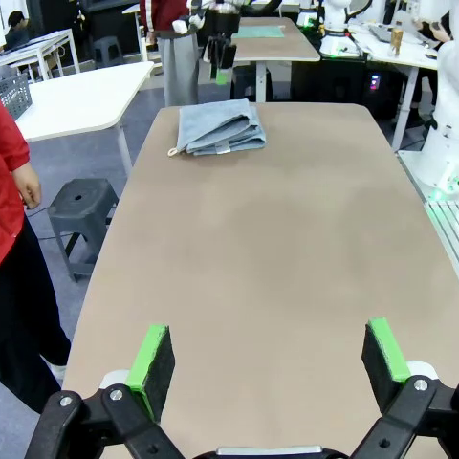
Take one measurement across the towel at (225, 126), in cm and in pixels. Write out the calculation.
Real size ≈ 19.5 cm
Endpoints: (178, 132), (259, 122)
Apparent size = √((259 - 178)² + (132 - 122)²) = 82 px
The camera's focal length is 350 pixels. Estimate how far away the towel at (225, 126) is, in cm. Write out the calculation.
Distance = focal length × real size / apparent size = 350 × 19.5 / 82 = 83.2 cm
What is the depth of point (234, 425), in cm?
36.6
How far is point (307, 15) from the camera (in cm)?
210.0
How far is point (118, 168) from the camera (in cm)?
224.1
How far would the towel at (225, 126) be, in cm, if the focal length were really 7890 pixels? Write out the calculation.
Distance = focal length × real size / apparent size = 7890 × 19.5 / 82 = 1876.3 cm
